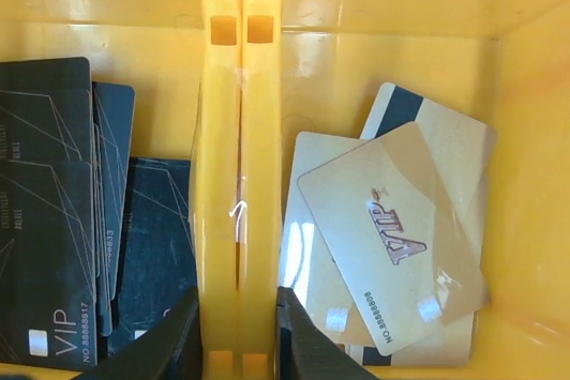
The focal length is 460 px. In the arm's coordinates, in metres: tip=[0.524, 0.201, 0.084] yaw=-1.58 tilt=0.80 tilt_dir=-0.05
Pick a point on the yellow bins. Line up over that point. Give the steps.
Yellow bins: at (561, 147)
Where the gripper would land: (244, 299)
Error right in the picture ≈ 0.116 m
Error up in the picture ≈ 0.052 m
Picture right, in the arm's axes = (cos(yaw), sin(yaw)) = (cos(-1.58), sin(-1.58)) = (-0.009, -1.000)
Picture up, in the arm's axes = (-sin(yaw), cos(yaw)) = (1.000, -0.009)
Move = error right × picture right + error up × picture up = 0.116 × (-0.009, -1.000) + 0.052 × (1.000, -0.009) = (0.051, -0.116) m
Goal = tip + move = (0.524, 0.201) + (0.051, -0.116) = (0.575, 0.085) m
Distance to move = √(0.051² + (-0.116)²) = 0.127 m
Lined up already (within 0.02 m)? 0.127 ≥ 0.02, so no
